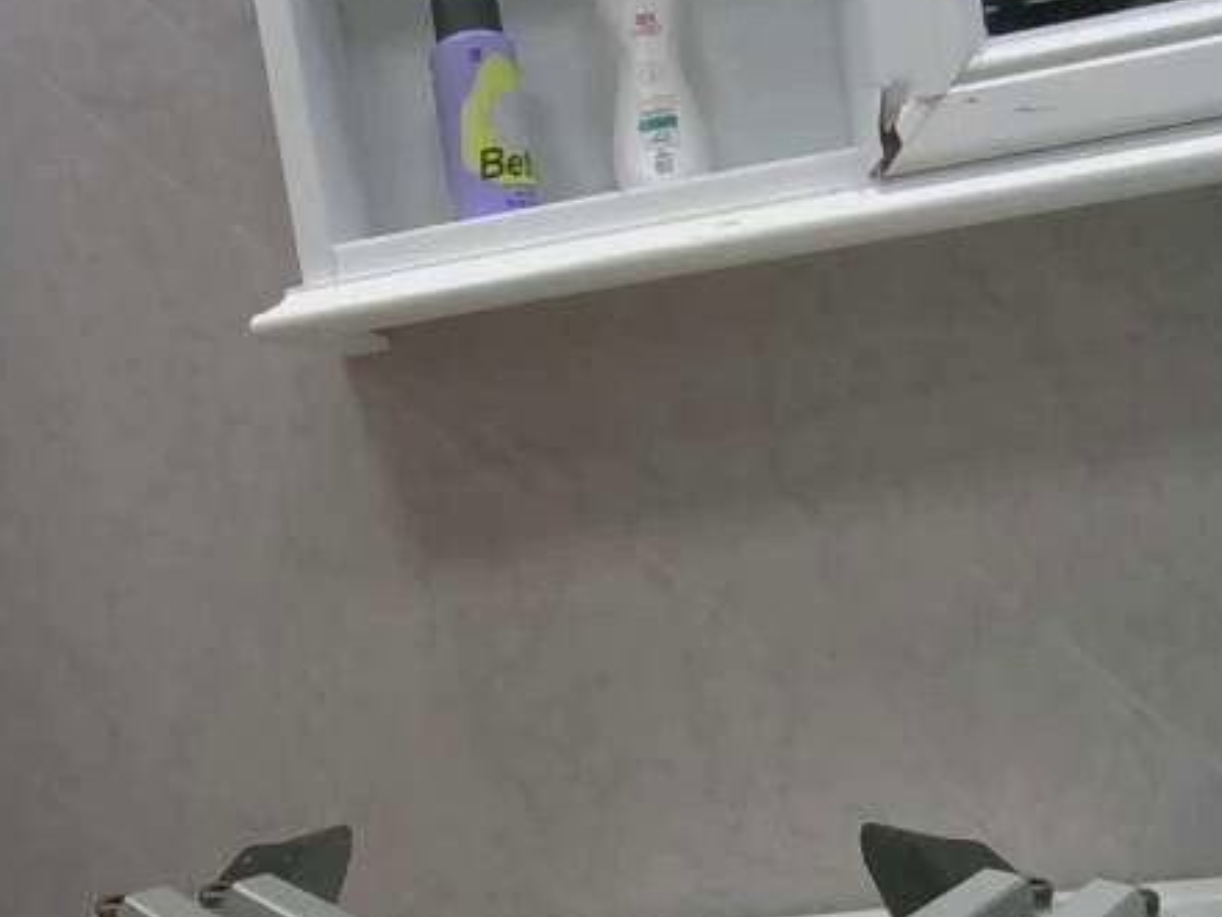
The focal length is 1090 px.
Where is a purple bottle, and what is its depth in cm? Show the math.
Pixel: (487, 157)
Edge pixels: (438, 102), (520, 87)
Size in pixels = √((520 − 438)² + (102 − 87)²) = 83 px
Actual size ≈ 4.1 cm
Depth = focal length × actual size ÷ size in pixels = 1090 × 4.1 ÷ 83 = 53.8 cm
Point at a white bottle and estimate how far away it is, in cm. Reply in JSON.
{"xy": [662, 134], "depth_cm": 53.9}
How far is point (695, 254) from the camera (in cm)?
49.0
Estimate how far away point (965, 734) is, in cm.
61.6
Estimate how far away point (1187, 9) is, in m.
0.452
